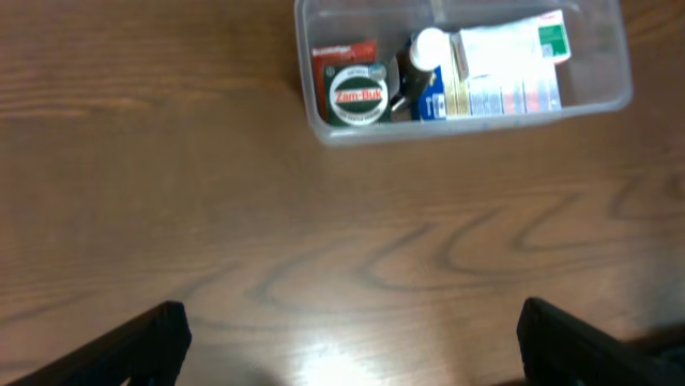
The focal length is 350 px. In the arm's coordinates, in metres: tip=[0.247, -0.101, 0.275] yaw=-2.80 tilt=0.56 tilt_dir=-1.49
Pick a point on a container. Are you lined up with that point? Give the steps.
Container: at (334, 21)
Going straight down, the gripper lands at: (302, 247)
Error right in the image ~ 0.025 m
Error up in the image ~ 0.222 m
Image right, in the arm's axes = (cos(yaw), sin(yaw)) = (cos(-2.80), sin(-2.80)) = (-0.942, -0.335)
Image up, in the arm's axes = (-sin(yaw), cos(yaw)) = (0.335, -0.942)
Move = error right * image right + error up * image up = 0.025 * (-0.942, -0.335) + 0.222 * (0.335, -0.942) = (0.051, -0.217) m
New position = tip + move = (0.247, -0.101) + (0.051, -0.217) = (0.298, -0.318) m
Distance to move = sqrt(0.051**2 + (-0.217)**2) = 0.223 m
Lined up (within 0.02 m)? 0.223 >= 0.02, so no
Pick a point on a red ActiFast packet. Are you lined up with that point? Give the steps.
Red ActiFast packet: at (355, 54)
Going straight down, the gripper lands at: (302, 247)
Error right in the image ~ 0.049 m
Error up in the image ~ 0.199 m
Image right, in the arm's axes = (cos(yaw), sin(yaw)) = (cos(-2.80), sin(-2.80)) = (-0.942, -0.335)
Image up, in the arm's axes = (-sin(yaw), cos(yaw)) = (0.335, -0.942)
Move = error right * image right + error up * image up = 0.049 * (-0.942, -0.335) + 0.199 * (0.335, -0.942) = (0.021, -0.204) m
New position = tip + move = (0.247, -0.101) + (0.021, -0.204) = (0.268, -0.305) m
Distance to move = sqrt(0.021**2 + (-0.204)**2) = 0.205 m
Lined up (within 0.02 m)? 0.205 >= 0.02, so no
